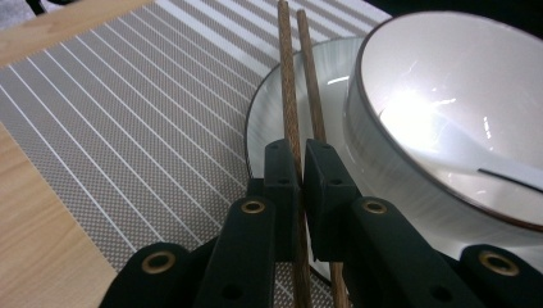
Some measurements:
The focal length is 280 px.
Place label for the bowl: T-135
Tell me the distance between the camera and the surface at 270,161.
9.2 centimeters

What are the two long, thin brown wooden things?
A pair of chopsticks

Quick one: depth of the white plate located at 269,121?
16.7 centimeters

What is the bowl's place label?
The bowl's place label is T-135.

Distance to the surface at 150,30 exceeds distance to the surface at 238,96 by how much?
3.6 centimeters

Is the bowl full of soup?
No, there is no soup in the bowl.

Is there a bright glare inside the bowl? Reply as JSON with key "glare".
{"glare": true}

